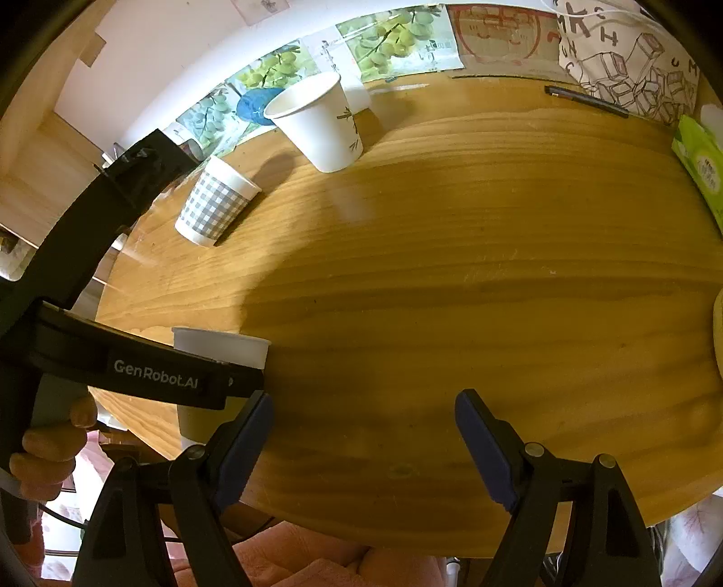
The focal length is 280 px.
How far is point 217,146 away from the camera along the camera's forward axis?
0.396m

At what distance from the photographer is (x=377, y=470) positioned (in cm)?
14.9

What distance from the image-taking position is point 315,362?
0.609ft

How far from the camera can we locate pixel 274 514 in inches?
6.29

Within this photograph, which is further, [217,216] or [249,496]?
[217,216]

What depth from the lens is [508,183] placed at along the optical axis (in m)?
0.177

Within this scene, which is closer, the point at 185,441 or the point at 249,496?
the point at 185,441

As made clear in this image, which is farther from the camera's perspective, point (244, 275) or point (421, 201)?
point (244, 275)

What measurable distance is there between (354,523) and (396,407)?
0.083 metres

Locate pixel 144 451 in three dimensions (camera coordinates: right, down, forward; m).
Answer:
(-1.474, 0.881, 1.253)

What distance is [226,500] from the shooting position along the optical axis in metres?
0.064

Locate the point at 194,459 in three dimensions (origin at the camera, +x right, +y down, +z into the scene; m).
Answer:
(-0.053, 0.044, 0.067)

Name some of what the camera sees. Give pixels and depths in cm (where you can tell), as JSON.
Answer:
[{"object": "green tissue pack", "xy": [701, 167]}, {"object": "grey checked cup", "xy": [215, 206], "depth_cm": 23.0}, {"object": "table", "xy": [452, 271], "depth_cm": 17.2}, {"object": "pen", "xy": [588, 102]}]

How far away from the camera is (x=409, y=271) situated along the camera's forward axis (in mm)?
183

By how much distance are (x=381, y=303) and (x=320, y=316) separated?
4.5 cm

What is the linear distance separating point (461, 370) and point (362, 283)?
0.287ft

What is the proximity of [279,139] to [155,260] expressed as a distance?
0.262m

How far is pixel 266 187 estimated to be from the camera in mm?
275
